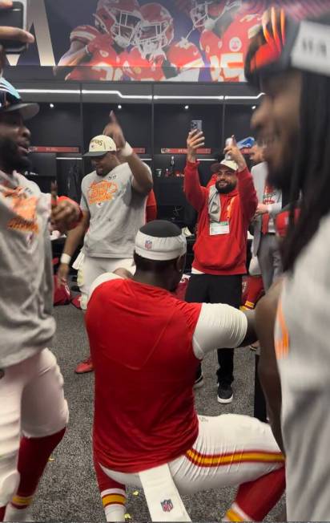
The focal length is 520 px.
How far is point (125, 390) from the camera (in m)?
2.018
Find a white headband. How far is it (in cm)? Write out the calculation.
Pixel: (160, 246)
Edge pixels: (135, 245), (186, 248)
Apparent size = √((186 − 135)² + (248 − 245)²) = 51 px
Real size ≈ 20.9 cm
Depth = focal length × real size ÷ apparent size = 520 × 20.9 ÷ 51 = 213.1 cm
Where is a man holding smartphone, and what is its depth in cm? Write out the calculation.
Pixel: (220, 240)
Edge pixels: (201, 131), (220, 401)
Apparent size = √((220 − 201)² + (401 − 131)²) = 271 px
Real size ≈ 186.8 cm
Depth = focal length × real size ÷ apparent size = 520 × 186.8 ÷ 271 = 358.4 cm
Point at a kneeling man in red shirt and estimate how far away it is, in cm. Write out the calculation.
Pixel: (162, 389)
Edge pixels: (141, 228), (225, 519)
Apparent size = √((225 − 141)² + (519 − 228)²) = 303 px
Real size ≈ 118.1 cm
Depth = focal length × real size ÷ apparent size = 520 × 118.1 ÷ 303 = 202.7 cm
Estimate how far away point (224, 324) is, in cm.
200.5
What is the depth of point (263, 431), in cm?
213.3
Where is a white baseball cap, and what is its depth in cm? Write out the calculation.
Pixel: (101, 146)
Edge pixels: (84, 154), (114, 142)
Apparent size = √((114 − 84)² + (154 − 142)²) = 32 px
Real size ≈ 22.9 cm
Depth = focal length × real size ÷ apparent size = 520 × 22.9 ÷ 32 = 372.1 cm
